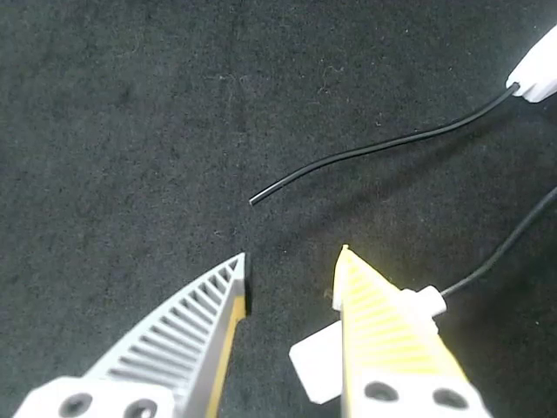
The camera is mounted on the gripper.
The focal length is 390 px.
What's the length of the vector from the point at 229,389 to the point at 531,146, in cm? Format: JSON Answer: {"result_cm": 16.7}
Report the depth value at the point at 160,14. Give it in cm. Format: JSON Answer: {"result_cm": 22.1}
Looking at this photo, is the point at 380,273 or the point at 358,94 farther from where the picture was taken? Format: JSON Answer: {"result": "point at 358,94"}
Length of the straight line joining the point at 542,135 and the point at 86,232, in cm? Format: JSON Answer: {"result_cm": 21.2}
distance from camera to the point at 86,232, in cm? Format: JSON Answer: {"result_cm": 18.4}
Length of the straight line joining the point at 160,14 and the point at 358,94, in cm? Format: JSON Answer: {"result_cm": 11.9}
